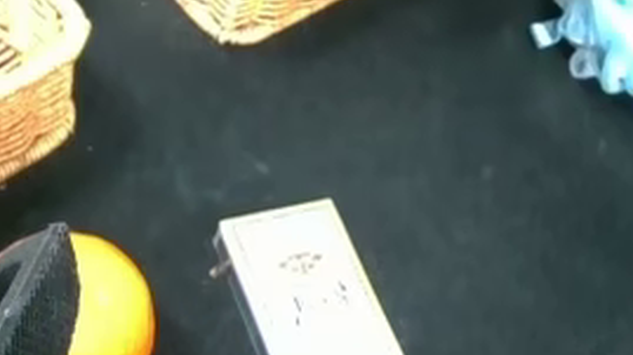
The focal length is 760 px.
- Which is further into the scene, point x=243, y=50 or point x=542, y=81?
a: point x=243, y=50 b: point x=542, y=81
- b
- I want to know how far point x=255, y=24 is from the camera.
a: 44.8 cm b: 96.9 cm
- a
- How much distance lies between point x=405, y=76 and point x=243, y=50, point to point?
a: 10.3 cm b: 24.1 cm c: 15.7 cm
- a
